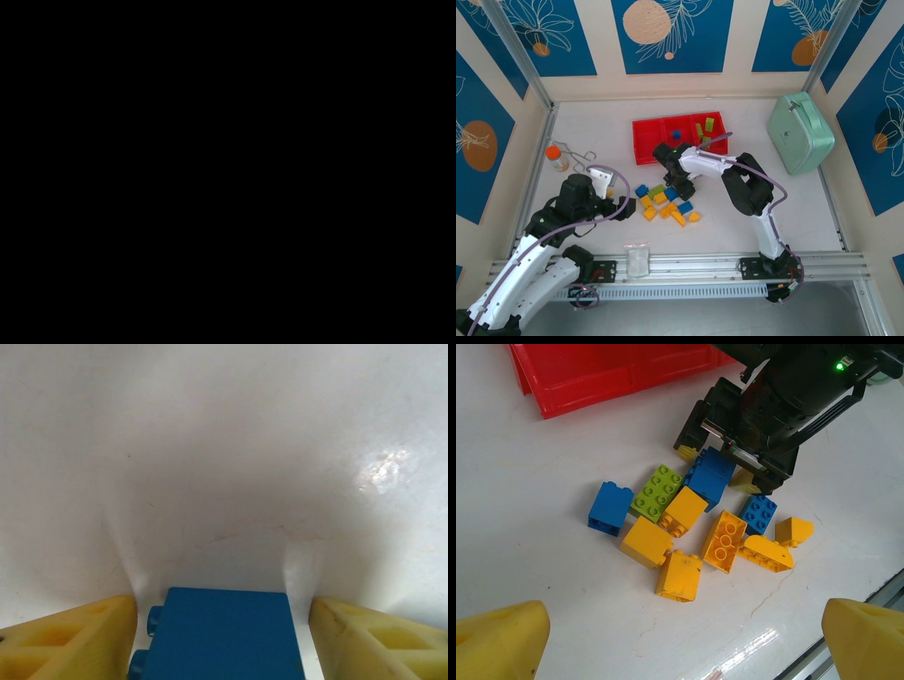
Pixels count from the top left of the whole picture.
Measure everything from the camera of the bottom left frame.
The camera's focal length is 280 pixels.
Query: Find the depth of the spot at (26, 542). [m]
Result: Estimated at 0.083 meters.
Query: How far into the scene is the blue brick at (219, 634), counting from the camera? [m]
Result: Looks like 0.071 meters.
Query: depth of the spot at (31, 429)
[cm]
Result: Roughly 6.8 centimeters.
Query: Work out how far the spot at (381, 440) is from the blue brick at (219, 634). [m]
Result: My estimate is 0.062 meters.
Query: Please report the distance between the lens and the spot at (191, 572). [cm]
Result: The spot at (191, 572) sits about 8.5 centimeters away.
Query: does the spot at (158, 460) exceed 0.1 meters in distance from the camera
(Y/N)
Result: N
